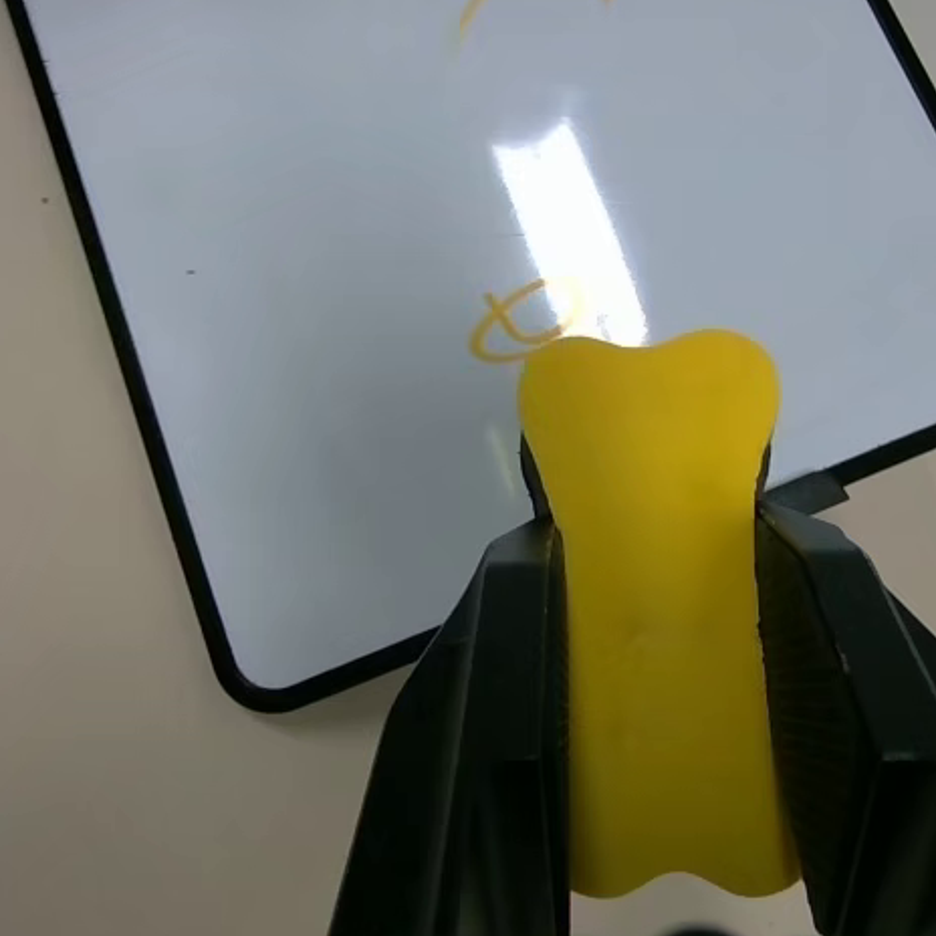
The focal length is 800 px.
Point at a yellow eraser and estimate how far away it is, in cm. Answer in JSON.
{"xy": [650, 428], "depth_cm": 9.6}
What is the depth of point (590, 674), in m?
0.084
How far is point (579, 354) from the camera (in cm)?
10.0
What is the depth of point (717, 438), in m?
0.096
